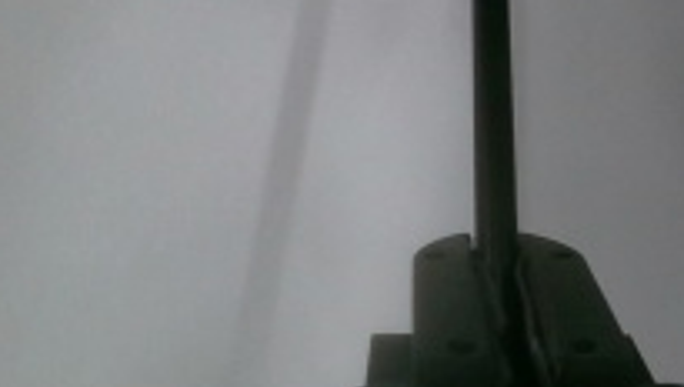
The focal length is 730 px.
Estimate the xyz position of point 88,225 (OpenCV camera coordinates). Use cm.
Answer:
(-5.2, 0.7, 15.7)

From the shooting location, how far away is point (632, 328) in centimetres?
15.1

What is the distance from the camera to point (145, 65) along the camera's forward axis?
166 millimetres

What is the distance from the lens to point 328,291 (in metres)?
0.15

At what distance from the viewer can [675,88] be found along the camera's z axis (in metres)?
0.17

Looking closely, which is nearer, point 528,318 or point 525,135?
point 528,318

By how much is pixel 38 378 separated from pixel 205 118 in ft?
0.21

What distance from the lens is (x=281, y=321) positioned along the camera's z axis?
15.2 cm

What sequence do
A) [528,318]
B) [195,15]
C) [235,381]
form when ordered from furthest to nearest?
[195,15] → [235,381] → [528,318]

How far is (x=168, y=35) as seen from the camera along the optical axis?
0.551ft

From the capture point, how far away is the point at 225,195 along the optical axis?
0.520 ft

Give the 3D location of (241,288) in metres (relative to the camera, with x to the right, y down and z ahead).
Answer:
(-0.020, 0.020, 0.153)

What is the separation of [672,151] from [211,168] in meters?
0.10

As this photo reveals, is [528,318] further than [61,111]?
No

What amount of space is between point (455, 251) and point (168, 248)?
0.223 ft

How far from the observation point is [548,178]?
0.16 m

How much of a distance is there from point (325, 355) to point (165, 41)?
77 millimetres

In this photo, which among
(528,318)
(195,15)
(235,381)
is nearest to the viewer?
(528,318)

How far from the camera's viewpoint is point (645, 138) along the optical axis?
162 millimetres

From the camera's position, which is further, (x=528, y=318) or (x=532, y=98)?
(x=532, y=98)

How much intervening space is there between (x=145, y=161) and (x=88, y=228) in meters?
0.02

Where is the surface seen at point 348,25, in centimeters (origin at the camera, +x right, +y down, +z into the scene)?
(0.2, -3.8, 16.9)

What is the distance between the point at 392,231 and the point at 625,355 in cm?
8.4
